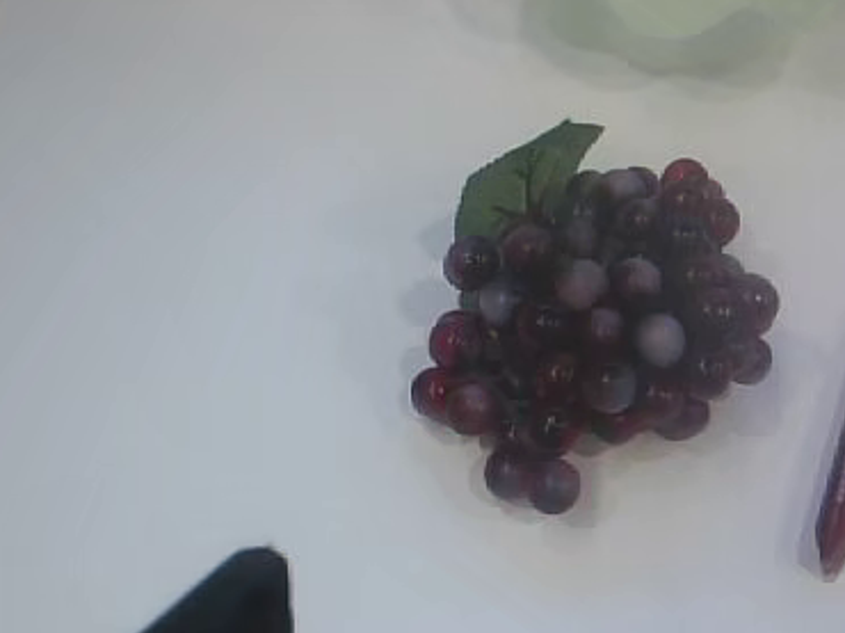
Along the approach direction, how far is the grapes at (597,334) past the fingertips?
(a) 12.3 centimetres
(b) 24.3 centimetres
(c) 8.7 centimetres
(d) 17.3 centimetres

b

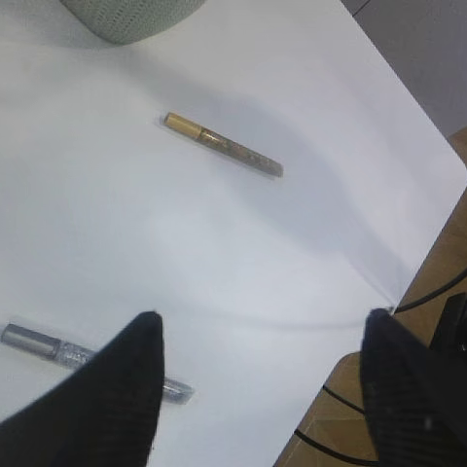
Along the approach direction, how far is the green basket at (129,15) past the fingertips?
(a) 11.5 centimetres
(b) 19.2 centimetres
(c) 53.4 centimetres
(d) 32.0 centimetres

d

